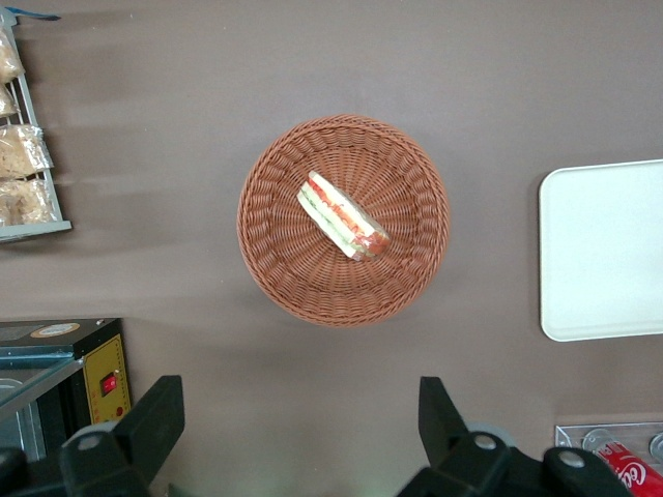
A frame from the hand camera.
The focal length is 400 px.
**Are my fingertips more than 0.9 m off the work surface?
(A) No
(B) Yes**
(A)

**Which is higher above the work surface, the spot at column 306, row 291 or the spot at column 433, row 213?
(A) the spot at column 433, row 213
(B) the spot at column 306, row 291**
(A)

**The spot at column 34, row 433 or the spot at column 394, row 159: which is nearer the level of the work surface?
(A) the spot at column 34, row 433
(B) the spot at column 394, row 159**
(B)

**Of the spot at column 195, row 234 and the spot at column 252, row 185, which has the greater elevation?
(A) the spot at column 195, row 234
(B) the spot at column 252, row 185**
(B)

